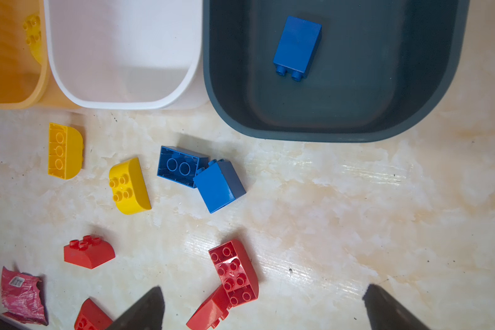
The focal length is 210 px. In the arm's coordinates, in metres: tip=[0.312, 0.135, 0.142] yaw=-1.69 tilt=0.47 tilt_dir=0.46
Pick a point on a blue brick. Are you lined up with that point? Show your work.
Blue brick: pixel (297, 48)
Spot straight below the gripper: (295, 219)
Error right in the image ≈ 0.003 m
Error up in the image ≈ 0.149 m
Image right, in the arm's axes = (cos(yaw), sin(yaw)) = (cos(-1.69), sin(-1.69)) = (-0.119, -0.993)
Image up, in the arm's axes = (-sin(yaw), cos(yaw)) = (0.993, -0.119)
Move = error right · image right + error up · image up = 0.003 · (-0.119, -0.993) + 0.149 · (0.993, -0.119) = (0.148, -0.021) m
Target = tip + move = (0.312, 0.135) + (0.148, -0.021) = (0.460, 0.114) m
Distance to move = √(0.148² + (-0.021)²) = 0.149 m
Lined up (within 0.02 m)? 0.149 ≥ 0.02, so no
